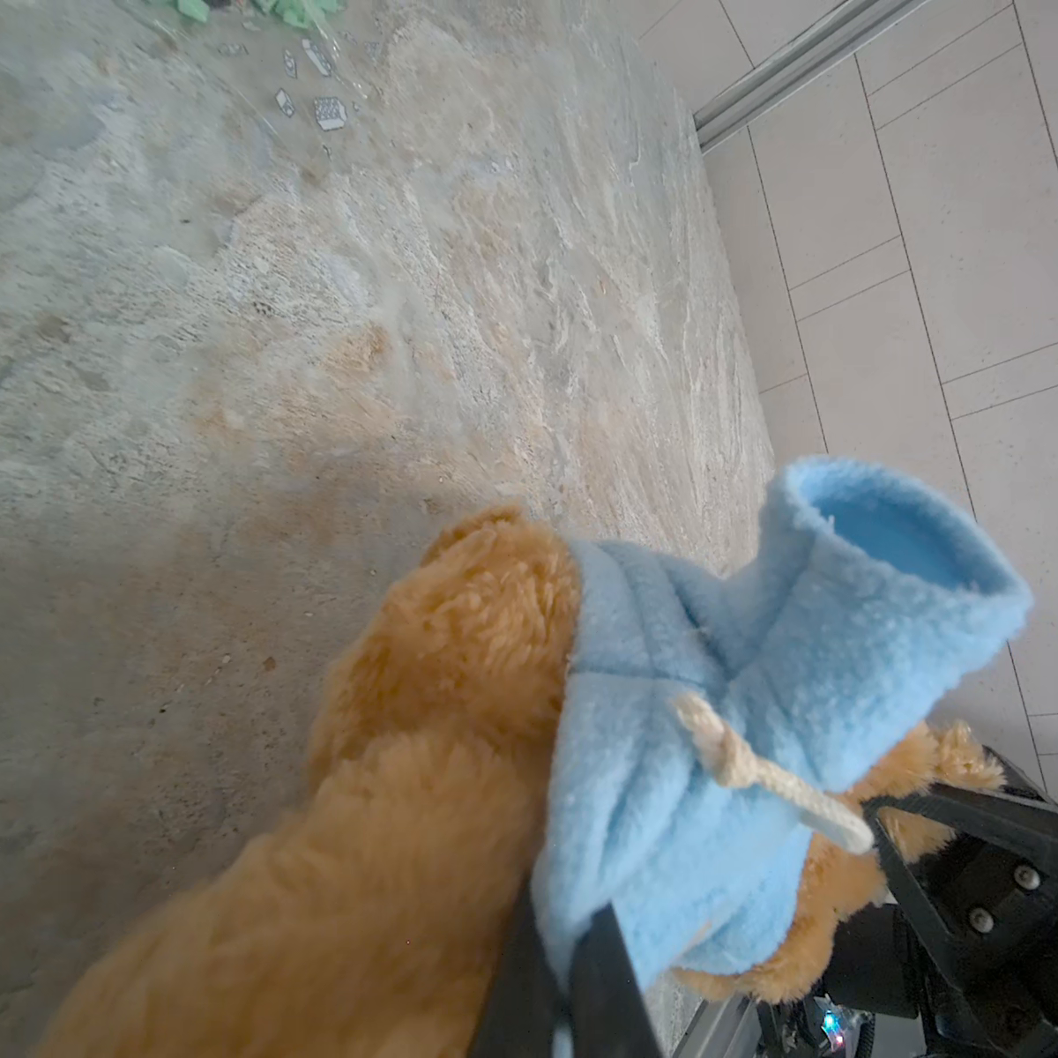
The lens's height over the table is 6.8 inches.
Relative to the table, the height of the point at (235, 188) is 0.0 inches.
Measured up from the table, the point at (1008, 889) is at 6.0 inches.
